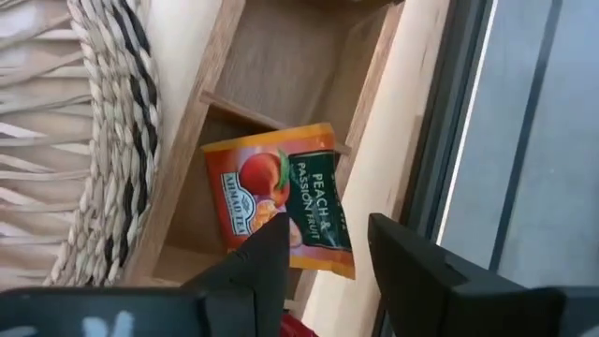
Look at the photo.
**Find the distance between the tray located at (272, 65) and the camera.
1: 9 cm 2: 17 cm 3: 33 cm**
2

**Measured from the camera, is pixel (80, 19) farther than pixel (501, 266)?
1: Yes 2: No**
2

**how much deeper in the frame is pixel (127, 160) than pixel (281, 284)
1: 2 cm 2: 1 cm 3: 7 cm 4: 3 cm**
3

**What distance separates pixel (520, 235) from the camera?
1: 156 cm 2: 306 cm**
1

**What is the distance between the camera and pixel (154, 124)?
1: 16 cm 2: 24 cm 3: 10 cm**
1

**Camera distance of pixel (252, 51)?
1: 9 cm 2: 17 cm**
2

